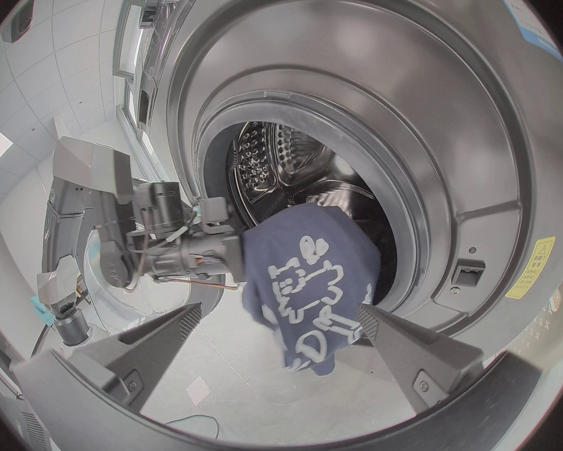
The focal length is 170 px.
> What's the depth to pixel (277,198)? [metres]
0.515 meters.
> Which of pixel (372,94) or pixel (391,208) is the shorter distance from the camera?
I'd say pixel (372,94).
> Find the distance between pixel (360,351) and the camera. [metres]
0.253 meters, roughly.
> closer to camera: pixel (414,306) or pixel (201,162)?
Pixel (414,306), I think.
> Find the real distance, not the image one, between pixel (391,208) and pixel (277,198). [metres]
It's about 0.436 meters.
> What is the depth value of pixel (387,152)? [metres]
Maybe 0.077 meters.
